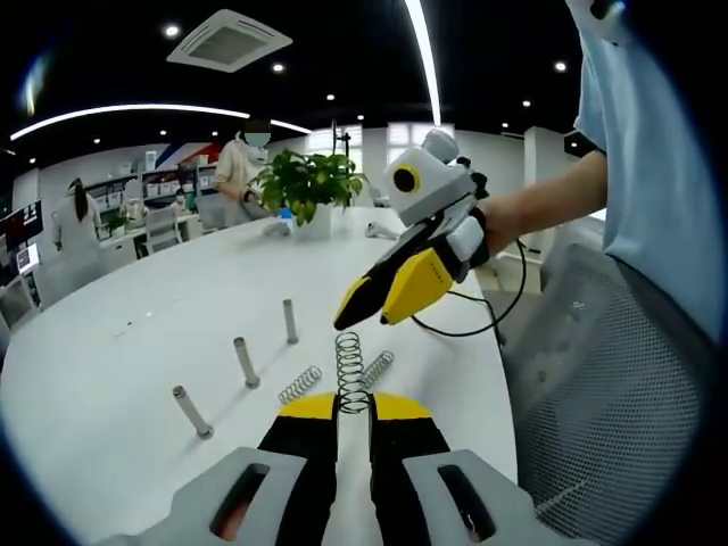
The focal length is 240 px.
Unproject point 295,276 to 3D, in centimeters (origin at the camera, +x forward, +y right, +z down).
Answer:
(50.2, -13.5, -1.2)

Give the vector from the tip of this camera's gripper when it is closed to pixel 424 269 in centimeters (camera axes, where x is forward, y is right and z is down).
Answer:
(2.3, 3.6, -6.7)

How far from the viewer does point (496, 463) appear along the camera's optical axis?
12.8cm

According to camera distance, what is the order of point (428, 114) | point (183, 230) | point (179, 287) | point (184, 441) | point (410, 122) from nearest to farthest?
point (184, 441) → point (179, 287) → point (183, 230) → point (428, 114) → point (410, 122)

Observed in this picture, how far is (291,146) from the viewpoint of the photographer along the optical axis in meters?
5.53

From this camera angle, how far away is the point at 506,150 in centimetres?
392.4

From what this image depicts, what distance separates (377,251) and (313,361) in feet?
1.53

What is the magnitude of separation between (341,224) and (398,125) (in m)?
5.10

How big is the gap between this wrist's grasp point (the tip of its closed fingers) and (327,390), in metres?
0.12

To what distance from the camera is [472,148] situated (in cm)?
426.9

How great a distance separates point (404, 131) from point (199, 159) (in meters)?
4.94

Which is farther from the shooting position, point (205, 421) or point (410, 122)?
point (410, 122)

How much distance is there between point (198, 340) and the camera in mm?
279

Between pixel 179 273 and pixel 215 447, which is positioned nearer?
pixel 215 447

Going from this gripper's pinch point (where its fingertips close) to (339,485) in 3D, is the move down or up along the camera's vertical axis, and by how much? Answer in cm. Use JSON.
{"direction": "down", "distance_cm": 8.8}

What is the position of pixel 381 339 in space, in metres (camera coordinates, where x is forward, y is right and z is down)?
(0.300, 0.030, 0.073)

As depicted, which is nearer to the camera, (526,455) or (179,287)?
(526,455)

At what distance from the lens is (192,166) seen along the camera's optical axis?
10.244 ft

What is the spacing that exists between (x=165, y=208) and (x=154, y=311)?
2787 millimetres

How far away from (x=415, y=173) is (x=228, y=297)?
0.39 metres

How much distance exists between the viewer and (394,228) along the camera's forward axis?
102.8cm

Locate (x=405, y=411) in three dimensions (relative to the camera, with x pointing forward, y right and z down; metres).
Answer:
(0.084, 0.019, 0.051)

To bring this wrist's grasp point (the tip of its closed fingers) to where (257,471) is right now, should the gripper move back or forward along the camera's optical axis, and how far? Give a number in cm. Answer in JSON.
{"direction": "back", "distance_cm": 6.8}

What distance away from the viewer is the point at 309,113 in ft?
14.40

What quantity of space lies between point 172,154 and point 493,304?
647.8cm

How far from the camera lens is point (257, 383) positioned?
22.1 cm

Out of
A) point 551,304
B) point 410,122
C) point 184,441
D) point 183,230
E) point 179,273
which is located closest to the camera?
point 184,441
